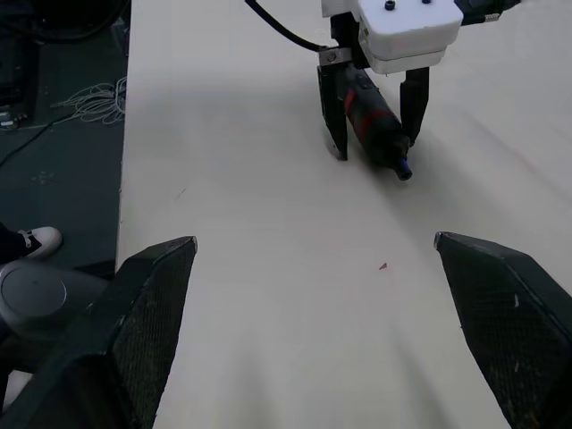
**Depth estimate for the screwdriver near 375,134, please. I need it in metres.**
approx. 0.267 m

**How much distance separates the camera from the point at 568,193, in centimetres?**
approx. 26.0 cm

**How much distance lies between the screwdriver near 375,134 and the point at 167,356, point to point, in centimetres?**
approx. 23.2 cm

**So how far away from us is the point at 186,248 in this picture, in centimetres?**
approx. 9.3 cm

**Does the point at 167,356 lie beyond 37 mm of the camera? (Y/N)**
Y

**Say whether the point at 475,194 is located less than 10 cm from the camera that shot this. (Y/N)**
N

